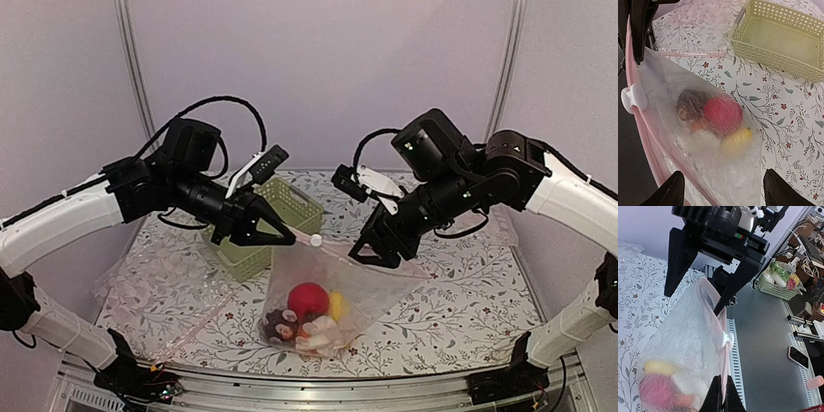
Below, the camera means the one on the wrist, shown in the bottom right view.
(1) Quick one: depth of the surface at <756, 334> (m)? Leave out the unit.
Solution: 0.596
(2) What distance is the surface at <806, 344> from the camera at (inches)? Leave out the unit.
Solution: 29.0
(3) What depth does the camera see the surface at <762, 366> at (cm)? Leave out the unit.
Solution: 50.0
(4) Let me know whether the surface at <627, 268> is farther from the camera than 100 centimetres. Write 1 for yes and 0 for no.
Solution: 0
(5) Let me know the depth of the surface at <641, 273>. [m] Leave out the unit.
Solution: 0.526
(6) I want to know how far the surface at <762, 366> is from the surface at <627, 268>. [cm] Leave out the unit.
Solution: 65.7
